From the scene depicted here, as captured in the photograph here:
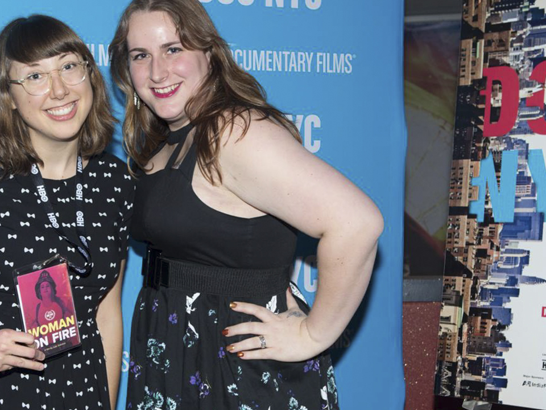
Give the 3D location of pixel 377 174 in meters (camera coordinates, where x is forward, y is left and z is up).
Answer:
(2.84, -0.42, 0.12)

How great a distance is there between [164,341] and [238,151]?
53 centimetres

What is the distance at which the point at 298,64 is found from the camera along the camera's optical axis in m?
2.63

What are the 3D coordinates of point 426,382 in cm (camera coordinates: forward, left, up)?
(425, -92, -107)

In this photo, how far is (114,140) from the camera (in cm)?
237

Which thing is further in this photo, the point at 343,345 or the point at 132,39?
the point at 343,345

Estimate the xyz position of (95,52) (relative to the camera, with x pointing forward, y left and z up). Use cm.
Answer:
(229, 58, 50)

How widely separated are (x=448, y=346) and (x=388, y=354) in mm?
289

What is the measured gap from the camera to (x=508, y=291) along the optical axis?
289 centimetres

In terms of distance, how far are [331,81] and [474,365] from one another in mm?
1313

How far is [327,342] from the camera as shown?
1.87 meters

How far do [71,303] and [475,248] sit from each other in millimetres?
1830

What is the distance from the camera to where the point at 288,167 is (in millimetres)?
1637

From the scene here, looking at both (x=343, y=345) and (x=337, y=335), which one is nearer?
(x=337, y=335)

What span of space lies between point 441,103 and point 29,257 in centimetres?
364

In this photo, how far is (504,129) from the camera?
114 inches

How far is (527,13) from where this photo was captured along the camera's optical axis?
2836 millimetres

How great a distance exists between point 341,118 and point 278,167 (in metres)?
1.16

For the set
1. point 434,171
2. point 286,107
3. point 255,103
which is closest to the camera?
point 255,103

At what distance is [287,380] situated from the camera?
184cm

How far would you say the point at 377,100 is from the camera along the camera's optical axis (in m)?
2.81

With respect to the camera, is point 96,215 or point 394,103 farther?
point 394,103

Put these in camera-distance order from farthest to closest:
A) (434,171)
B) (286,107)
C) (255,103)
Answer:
1. (434,171)
2. (286,107)
3. (255,103)
